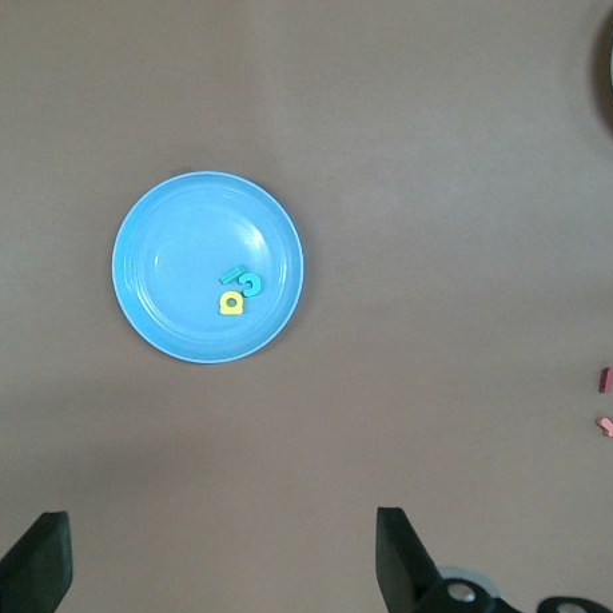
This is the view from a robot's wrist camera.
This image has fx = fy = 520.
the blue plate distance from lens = 21.4 in
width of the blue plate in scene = 7.8 in
